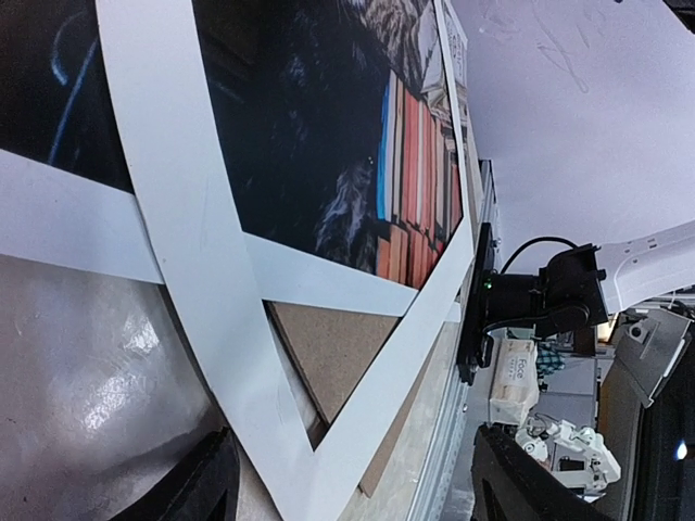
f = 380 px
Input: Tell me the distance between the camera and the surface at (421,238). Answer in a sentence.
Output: The surface at (421,238) appears at a camera distance of 22.7 cm.
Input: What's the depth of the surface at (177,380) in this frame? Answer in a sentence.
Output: The surface at (177,380) is at a depth of 8.2 cm.
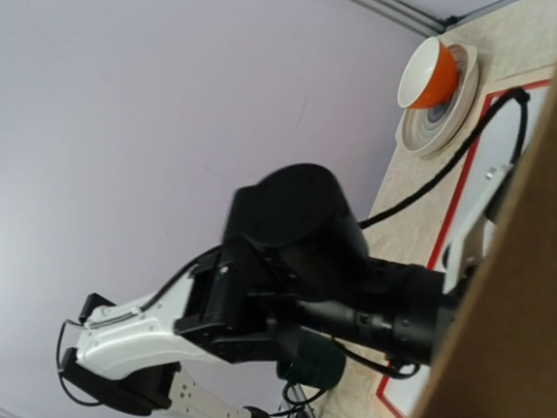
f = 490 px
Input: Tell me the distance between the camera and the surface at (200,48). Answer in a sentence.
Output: The surface at (200,48) appears at a camera distance of 86.4 cm.
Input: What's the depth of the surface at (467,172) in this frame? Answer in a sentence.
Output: The surface at (467,172) is at a depth of 61.7 cm.
